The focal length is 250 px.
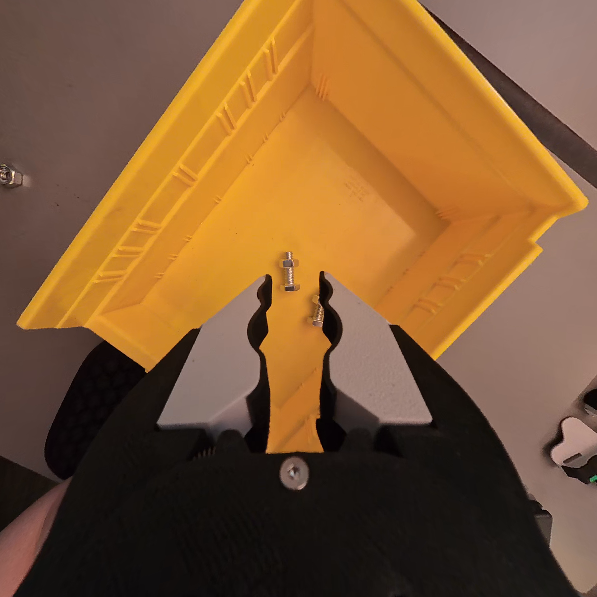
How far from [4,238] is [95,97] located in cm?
15.9

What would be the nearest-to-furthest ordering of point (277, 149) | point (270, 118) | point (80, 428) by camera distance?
point (270, 118) < point (277, 149) < point (80, 428)

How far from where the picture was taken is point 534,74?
0.741ft

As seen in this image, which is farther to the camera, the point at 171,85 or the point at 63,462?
the point at 63,462

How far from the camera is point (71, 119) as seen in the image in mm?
224

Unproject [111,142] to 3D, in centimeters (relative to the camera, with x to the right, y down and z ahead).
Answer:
(-17.0, -14.2, 22.8)

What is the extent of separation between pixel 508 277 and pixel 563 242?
177 mm

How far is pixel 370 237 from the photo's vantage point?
24.7 centimetres

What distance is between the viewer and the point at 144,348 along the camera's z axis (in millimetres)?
214

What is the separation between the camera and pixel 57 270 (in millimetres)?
147

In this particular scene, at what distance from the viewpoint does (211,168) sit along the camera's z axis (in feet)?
0.619

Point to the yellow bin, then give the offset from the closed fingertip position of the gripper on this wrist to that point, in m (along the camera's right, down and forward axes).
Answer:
(420, 135), offset (0.093, -0.108, 0.034)

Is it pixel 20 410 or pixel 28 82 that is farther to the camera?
pixel 20 410

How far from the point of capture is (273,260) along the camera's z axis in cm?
24.8

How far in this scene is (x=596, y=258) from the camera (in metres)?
0.257

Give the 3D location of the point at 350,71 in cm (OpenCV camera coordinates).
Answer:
(3.8, -16.6, 18.3)

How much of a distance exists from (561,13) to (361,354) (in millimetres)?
363

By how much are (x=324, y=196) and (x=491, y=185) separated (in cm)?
12.9
